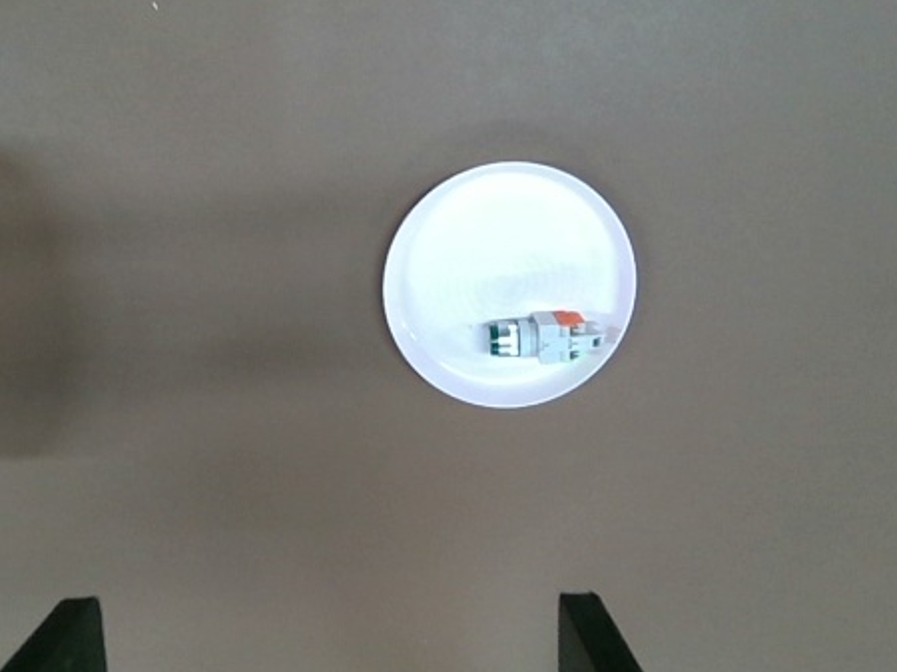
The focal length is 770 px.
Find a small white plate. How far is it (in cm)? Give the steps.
Pixel: (513, 240)
Endpoints: (383, 285), (634, 285)
Size in pixels = 634 - 383 = 251 px
Real size ~ 18.7 cm
Depth = focal length * real size / size in pixels = 770 * 18.7 / 251 = 57.4 cm
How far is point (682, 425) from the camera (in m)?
0.611
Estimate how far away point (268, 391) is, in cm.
61.3
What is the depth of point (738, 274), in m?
0.577
